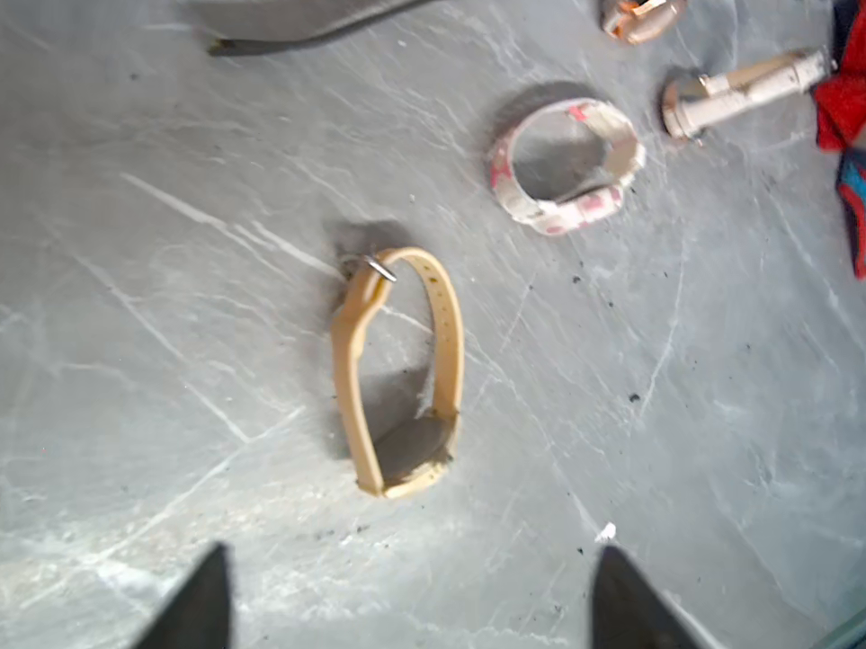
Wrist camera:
- end effector to the tan-strapped watch at (401, 371) axial: 118 millimeters.
- the tan-strapped watch at (401, 371) left-right offset: Left 6 millimeters.
